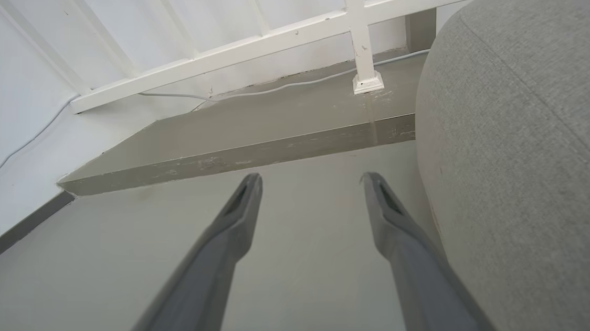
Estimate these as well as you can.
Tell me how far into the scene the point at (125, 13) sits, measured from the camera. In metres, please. 0.761
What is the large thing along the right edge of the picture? Something rounded covered in grey fabric
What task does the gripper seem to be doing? No clear task can be seen, as the gripper is open and holding nothing.
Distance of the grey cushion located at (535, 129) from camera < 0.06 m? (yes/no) No.
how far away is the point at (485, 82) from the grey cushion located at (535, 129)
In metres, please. 0.059
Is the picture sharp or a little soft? It looks a little soft, with fine detail smoothed out.
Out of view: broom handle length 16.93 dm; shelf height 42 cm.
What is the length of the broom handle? The broom handle is 16.93 dm long.
